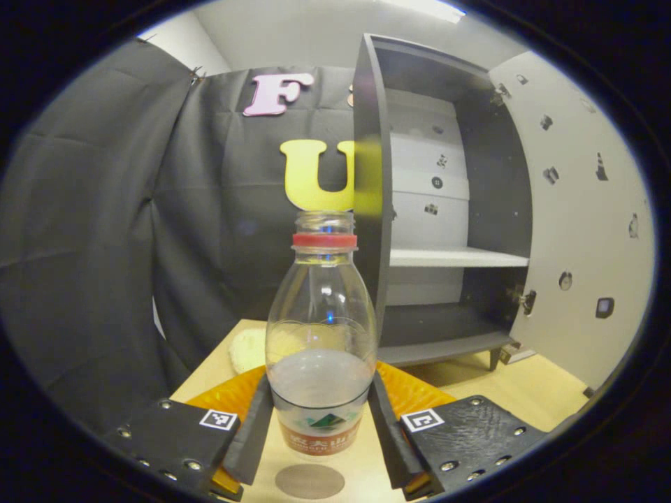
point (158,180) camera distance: 59 cm
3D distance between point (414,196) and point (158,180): 88 cm
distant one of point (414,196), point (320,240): point (414,196)
